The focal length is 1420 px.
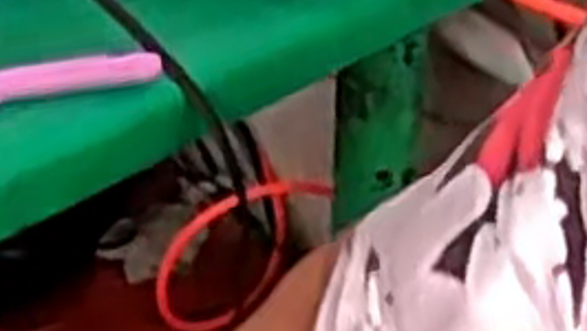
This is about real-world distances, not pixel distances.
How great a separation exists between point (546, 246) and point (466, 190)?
33mm

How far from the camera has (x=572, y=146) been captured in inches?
10.41

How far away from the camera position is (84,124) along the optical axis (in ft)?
2.208

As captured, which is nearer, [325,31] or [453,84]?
[325,31]

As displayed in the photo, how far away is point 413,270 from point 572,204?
0.166ft

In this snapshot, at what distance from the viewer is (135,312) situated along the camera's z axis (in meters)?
1.268

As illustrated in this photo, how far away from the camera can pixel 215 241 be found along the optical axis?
1.254 metres

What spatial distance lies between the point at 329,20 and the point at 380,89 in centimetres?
18.6

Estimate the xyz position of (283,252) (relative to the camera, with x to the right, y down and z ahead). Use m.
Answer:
(-0.009, 0.079, 1.297)

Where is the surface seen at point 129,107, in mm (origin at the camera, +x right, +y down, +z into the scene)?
(-80, -28, 686)

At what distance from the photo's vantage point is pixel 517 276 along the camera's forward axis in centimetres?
27.5

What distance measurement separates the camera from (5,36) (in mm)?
701

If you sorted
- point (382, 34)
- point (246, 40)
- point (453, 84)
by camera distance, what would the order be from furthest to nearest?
point (453, 84) > point (382, 34) > point (246, 40)

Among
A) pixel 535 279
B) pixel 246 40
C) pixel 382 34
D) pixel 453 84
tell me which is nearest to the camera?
pixel 535 279

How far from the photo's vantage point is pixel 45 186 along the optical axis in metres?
0.649

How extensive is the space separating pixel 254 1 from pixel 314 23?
0.033m

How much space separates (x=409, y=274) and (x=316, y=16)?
1.480 feet

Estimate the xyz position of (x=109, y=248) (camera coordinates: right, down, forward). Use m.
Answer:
(-0.168, 0.076, 1.288)

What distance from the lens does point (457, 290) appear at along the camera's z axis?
0.291m

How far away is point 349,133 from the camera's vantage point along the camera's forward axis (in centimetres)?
95.6

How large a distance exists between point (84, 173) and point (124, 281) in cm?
63.8

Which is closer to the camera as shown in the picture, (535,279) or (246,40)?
(535,279)
